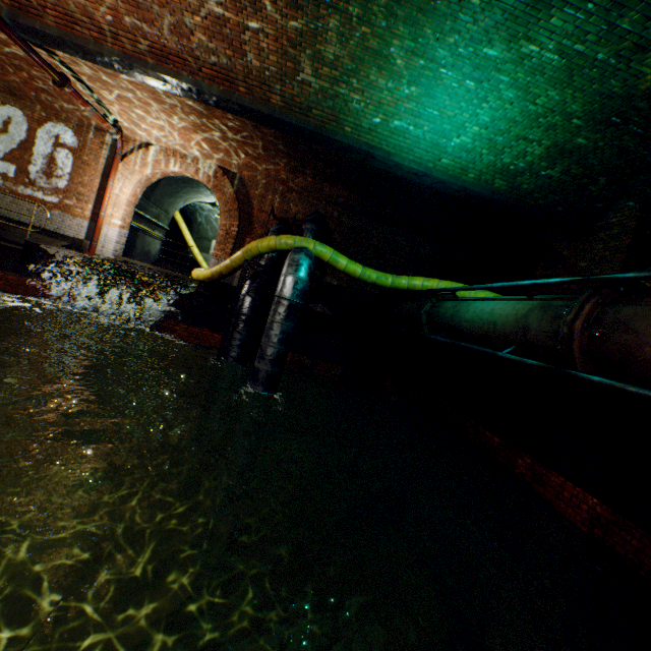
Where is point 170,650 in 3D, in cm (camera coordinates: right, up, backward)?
(-259, -542, -543)

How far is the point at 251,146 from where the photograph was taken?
9570 millimetres

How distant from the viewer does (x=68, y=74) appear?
858 centimetres

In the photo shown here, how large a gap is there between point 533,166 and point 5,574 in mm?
11871

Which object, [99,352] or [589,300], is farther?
[99,352]

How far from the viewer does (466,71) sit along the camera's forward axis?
15.8 feet

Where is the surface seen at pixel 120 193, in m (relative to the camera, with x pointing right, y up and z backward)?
(-6.94, 4.46, -11.02)

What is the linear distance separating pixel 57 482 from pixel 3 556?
2.41 m

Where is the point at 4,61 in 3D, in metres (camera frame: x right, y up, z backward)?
(-8.78, 7.22, -8.91)

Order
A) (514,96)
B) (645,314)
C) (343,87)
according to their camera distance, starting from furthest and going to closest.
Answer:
(343,87) > (514,96) > (645,314)

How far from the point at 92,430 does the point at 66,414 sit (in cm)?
102

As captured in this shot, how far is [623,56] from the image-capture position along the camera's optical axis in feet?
12.6

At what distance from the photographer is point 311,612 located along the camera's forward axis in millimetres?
6699

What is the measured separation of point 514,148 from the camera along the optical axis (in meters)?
6.03

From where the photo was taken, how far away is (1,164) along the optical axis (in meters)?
10.6

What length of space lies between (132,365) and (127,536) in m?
4.27

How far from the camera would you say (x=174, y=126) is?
9727 millimetres

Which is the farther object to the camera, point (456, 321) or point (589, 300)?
point (456, 321)

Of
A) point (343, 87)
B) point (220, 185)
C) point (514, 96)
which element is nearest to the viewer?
point (514, 96)

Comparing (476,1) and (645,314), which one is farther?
(476,1)

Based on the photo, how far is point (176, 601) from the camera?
6.23m

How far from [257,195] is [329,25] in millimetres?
7153

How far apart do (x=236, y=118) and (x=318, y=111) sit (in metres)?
2.62
